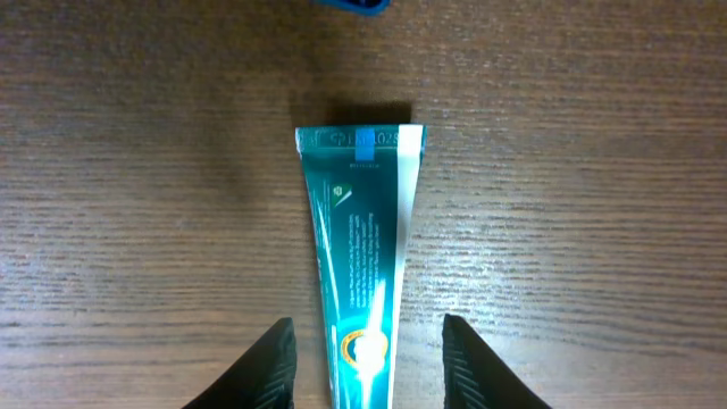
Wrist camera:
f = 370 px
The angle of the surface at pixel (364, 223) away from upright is 88°.
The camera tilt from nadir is 25°.
